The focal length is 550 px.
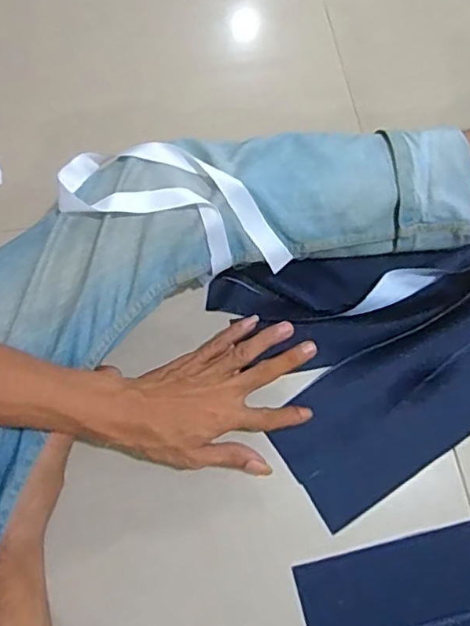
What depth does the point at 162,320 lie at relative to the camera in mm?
558

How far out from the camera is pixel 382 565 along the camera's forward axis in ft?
1.73

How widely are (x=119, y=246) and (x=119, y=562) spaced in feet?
0.87

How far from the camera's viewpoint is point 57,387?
43.6 cm

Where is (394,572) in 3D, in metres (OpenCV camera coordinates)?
(0.123, 0.197, 0.527)

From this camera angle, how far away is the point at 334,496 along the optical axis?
537mm

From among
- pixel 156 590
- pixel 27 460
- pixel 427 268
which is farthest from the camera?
pixel 427 268

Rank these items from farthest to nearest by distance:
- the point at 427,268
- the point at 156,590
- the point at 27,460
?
1. the point at 427,268
2. the point at 156,590
3. the point at 27,460

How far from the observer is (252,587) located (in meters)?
0.52

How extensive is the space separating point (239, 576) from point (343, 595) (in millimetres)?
84

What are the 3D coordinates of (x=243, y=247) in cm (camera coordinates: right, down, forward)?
(0.5, -6.6, 50.5)

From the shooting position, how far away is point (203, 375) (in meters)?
0.50

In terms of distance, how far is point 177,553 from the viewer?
0.53 metres

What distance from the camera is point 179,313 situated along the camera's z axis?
0.56 metres

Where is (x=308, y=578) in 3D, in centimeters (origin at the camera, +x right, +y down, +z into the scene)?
(5.4, 20.4, 52.4)

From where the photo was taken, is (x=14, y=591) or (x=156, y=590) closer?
(x=14, y=591)

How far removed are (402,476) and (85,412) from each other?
28.2cm

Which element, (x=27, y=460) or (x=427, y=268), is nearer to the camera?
(x=27, y=460)

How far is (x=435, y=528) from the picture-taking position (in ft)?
1.76

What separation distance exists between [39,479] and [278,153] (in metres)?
0.35

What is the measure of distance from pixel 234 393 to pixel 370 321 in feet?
0.50

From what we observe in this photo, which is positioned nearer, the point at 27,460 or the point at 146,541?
the point at 27,460
